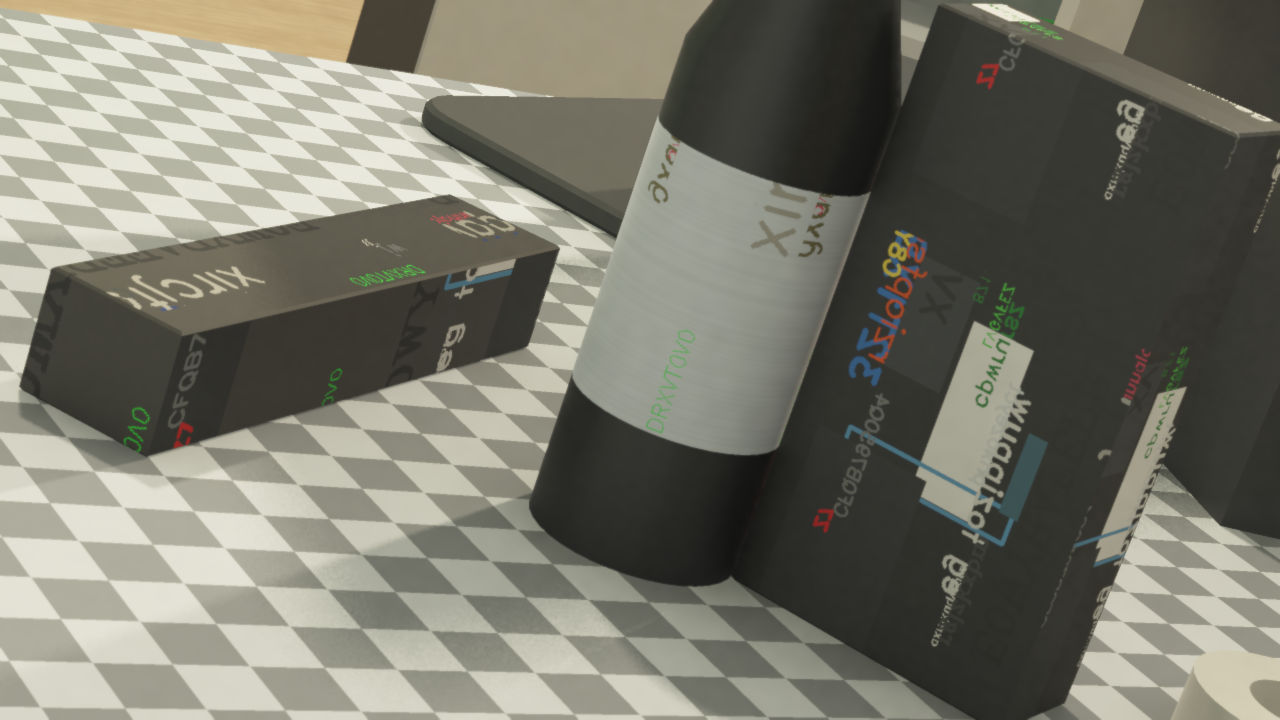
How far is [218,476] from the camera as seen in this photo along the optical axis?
76.1 cm

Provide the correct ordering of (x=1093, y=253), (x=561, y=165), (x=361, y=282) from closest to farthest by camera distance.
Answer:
(x=1093, y=253) → (x=361, y=282) → (x=561, y=165)

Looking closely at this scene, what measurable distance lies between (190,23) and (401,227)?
389.8 centimetres

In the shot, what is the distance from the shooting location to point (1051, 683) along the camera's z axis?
783mm

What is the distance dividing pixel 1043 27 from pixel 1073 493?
0.405 ft

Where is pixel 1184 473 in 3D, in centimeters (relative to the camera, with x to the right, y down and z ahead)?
(19.0, 4.0, 102.6)

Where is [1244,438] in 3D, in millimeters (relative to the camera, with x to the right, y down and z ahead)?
(204, 26, 992)

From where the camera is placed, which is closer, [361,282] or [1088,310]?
[1088,310]

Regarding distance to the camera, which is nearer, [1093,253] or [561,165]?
[1093,253]

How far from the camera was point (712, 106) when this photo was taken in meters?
0.754

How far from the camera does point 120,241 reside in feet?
2.979

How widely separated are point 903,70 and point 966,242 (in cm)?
161.1

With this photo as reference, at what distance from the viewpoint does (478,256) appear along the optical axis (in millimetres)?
888

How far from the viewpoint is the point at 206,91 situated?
3.595ft

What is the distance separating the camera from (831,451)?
2.582 feet

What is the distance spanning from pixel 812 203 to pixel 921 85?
1.66 inches

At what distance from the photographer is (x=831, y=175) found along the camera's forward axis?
756 mm
